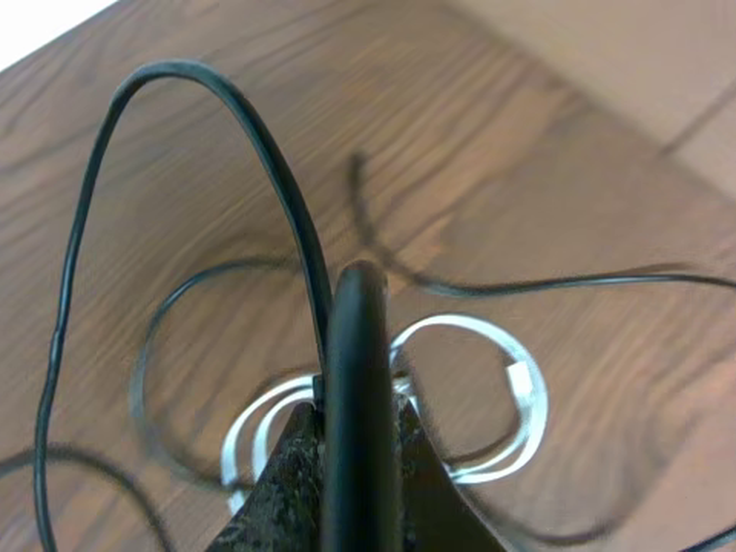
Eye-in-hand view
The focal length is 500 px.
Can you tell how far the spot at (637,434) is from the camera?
The spot at (637,434) sits about 11.9 inches away.
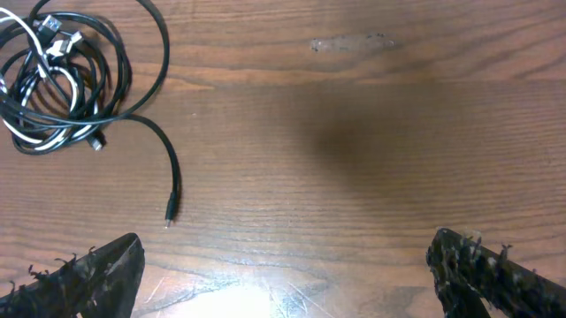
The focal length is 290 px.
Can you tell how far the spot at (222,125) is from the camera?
The spot at (222,125) sits about 11.0 inches away.
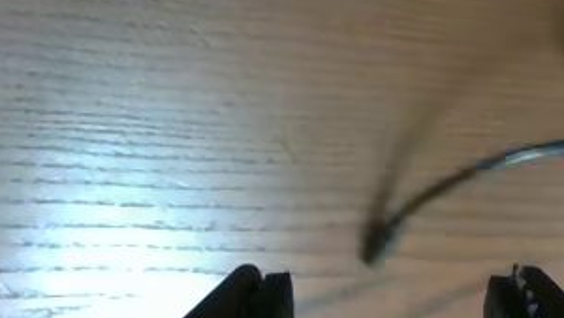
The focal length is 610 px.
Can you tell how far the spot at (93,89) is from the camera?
The spot at (93,89) sits about 8.1 inches away.
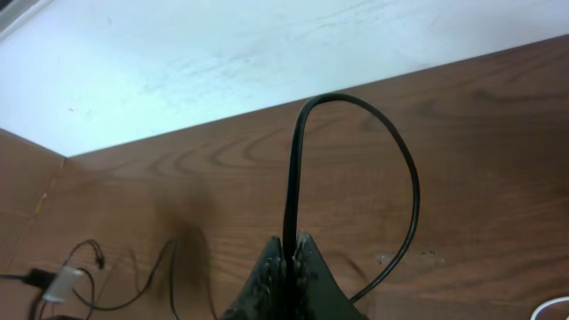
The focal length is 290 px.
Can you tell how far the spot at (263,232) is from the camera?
The spot at (263,232) sits about 19.1 inches away.
